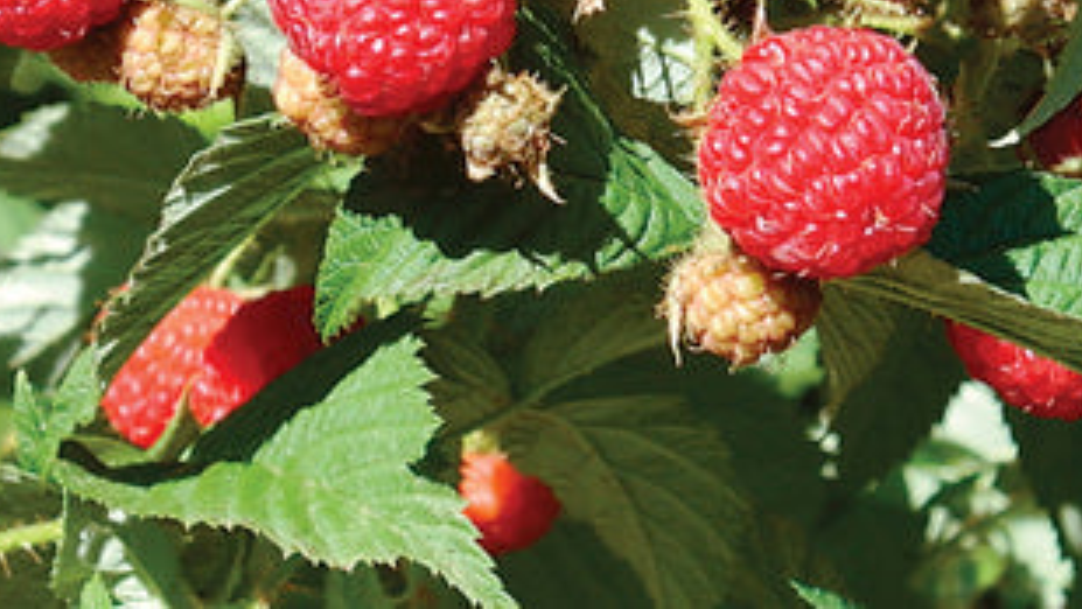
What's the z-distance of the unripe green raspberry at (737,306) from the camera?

Approximately 24.6 cm.

